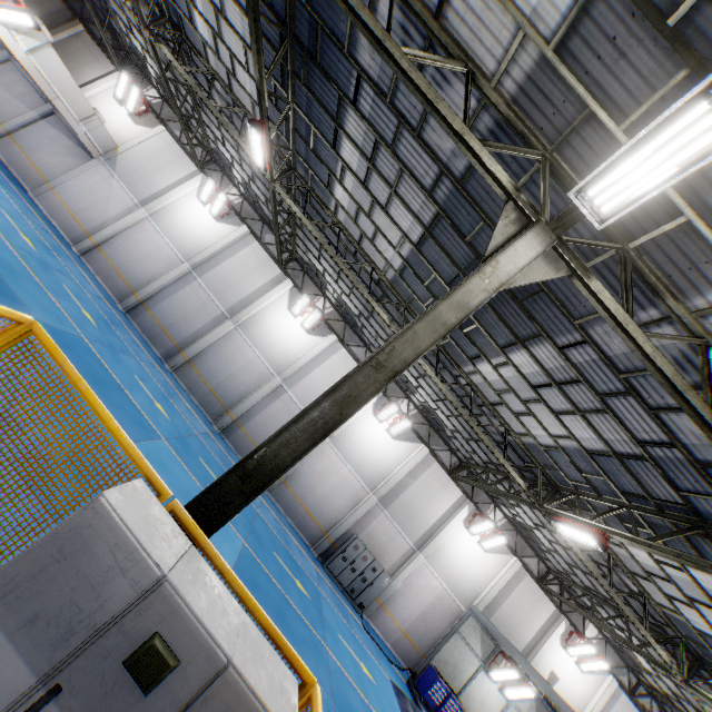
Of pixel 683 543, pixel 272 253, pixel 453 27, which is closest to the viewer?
pixel 453 27

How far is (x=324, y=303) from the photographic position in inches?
806

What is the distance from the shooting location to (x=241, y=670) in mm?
2326

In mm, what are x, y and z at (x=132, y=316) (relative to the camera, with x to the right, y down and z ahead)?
(-11719, -2075, 18703)

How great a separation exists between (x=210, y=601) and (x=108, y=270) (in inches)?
838

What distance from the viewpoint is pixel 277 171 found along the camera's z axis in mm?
12852

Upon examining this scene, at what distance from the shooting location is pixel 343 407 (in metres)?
4.30

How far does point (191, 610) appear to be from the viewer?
233cm

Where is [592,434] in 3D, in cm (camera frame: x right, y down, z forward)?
(627, 208, 945)

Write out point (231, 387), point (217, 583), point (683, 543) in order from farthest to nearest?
point (231, 387) > point (683, 543) > point (217, 583)

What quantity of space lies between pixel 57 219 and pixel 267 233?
10.9 meters

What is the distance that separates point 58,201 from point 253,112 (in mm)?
13633

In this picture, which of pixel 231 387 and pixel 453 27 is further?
pixel 231 387

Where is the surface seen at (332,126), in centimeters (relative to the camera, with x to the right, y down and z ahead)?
(-67, -640, 991)

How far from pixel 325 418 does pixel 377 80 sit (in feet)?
24.5

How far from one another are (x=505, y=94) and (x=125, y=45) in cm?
2510

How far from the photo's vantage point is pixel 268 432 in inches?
739

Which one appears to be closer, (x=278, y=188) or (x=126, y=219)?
(x=278, y=188)

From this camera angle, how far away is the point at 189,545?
113 inches

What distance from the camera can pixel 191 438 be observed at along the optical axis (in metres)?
13.6

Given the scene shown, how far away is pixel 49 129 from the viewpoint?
19922mm

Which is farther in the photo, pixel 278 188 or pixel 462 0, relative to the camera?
pixel 278 188

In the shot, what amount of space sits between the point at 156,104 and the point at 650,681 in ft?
138
